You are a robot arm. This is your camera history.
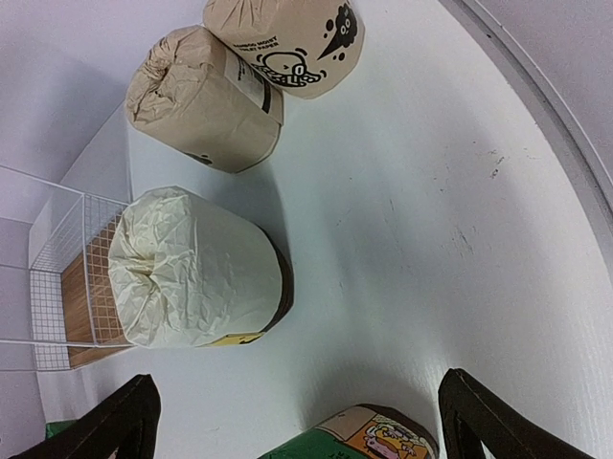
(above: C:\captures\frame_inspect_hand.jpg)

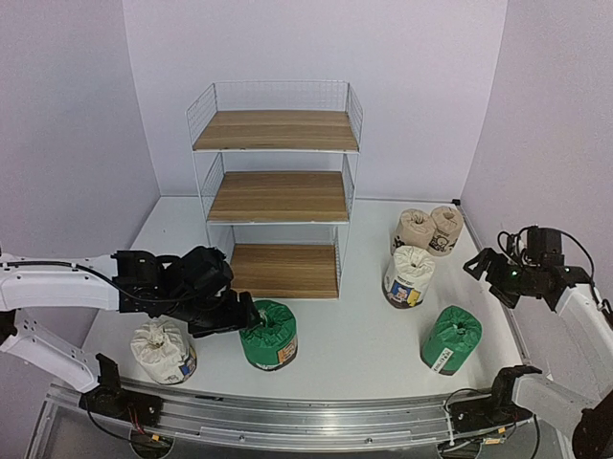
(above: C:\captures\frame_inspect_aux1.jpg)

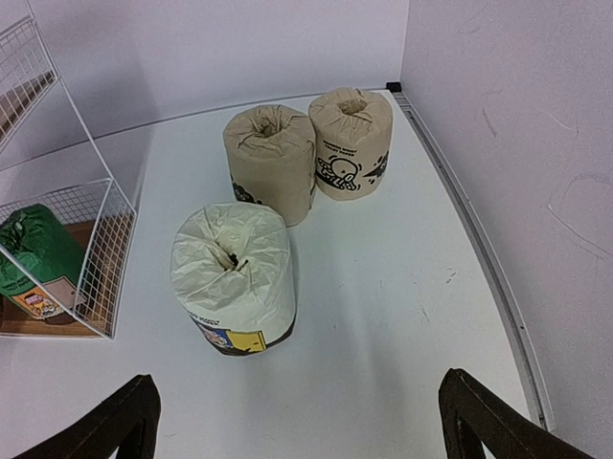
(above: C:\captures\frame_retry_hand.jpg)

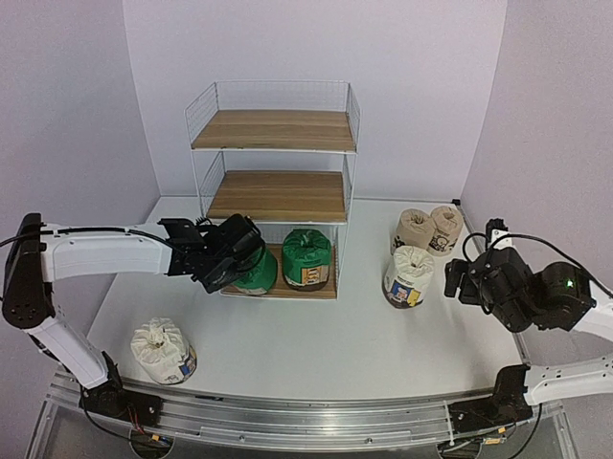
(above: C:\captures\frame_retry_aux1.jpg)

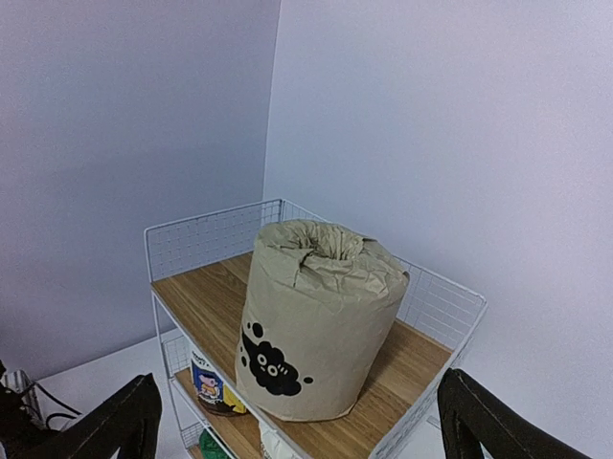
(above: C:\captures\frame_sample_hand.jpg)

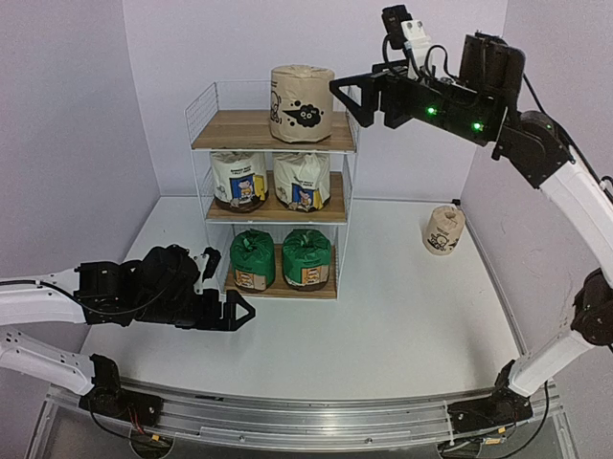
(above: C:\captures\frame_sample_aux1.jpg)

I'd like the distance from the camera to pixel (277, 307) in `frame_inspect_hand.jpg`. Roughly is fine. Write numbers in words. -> twenty-seven centimetres
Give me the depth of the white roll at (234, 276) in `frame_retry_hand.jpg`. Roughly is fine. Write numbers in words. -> twenty-five centimetres
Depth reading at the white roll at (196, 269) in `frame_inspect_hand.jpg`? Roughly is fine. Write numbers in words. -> eighteen centimetres
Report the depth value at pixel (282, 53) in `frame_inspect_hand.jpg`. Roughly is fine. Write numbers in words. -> twenty-three centimetres
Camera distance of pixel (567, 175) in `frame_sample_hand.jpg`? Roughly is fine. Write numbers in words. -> thirty-nine centimetres
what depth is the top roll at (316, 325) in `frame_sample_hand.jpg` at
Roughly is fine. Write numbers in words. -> eighteen centimetres
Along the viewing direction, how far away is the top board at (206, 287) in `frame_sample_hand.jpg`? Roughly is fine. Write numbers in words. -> thirty-six centimetres
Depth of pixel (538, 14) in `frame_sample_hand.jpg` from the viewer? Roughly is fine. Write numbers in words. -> thirty-five centimetres
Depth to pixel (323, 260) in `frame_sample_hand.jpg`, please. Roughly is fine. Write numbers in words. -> twenty centimetres
